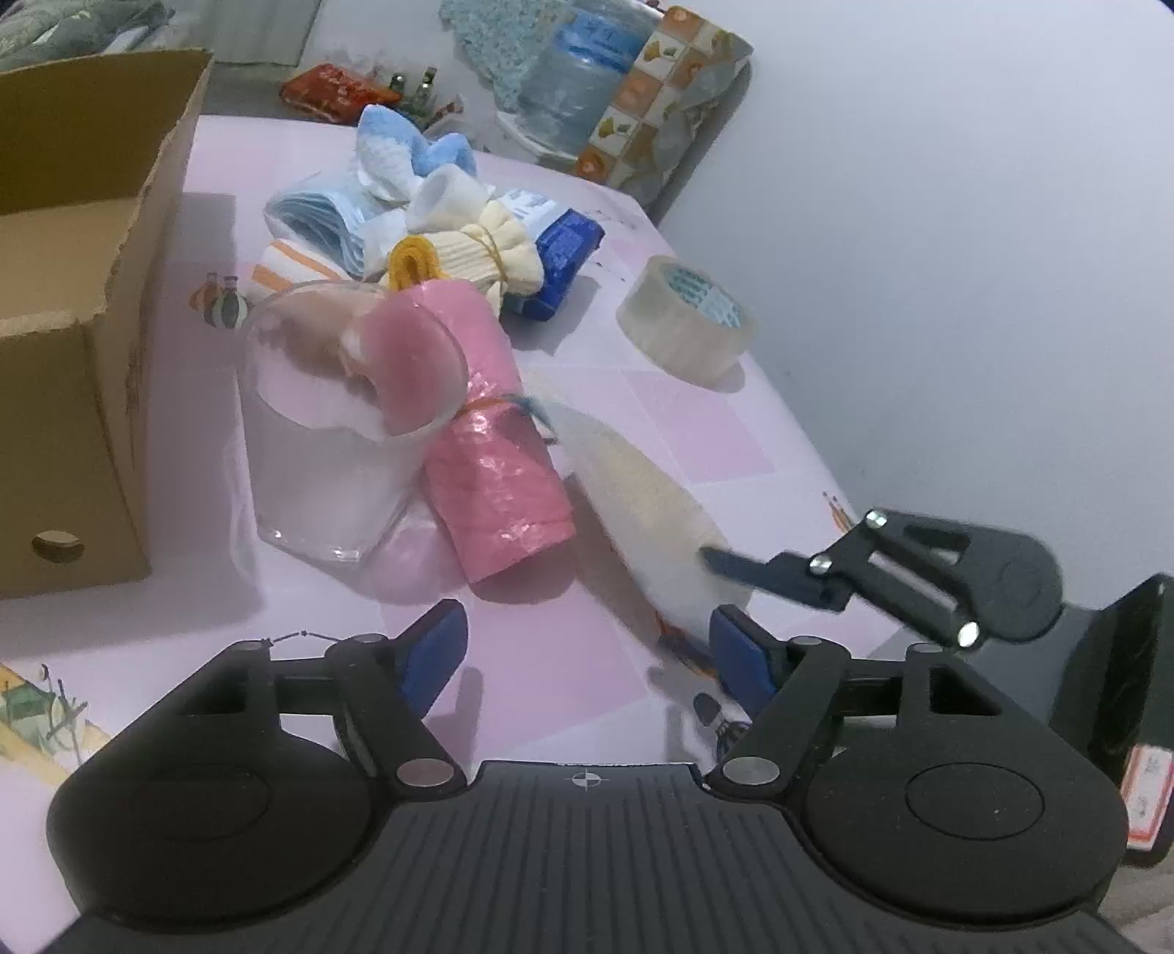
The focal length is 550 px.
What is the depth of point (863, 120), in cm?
70.3
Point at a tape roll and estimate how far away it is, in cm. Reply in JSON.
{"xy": [683, 320], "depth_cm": 36.4}
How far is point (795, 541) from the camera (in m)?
0.337
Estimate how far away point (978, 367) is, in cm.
65.5
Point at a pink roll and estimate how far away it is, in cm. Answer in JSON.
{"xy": [492, 470], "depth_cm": 19.9}
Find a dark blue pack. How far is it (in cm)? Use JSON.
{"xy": [560, 252], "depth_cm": 31.5}
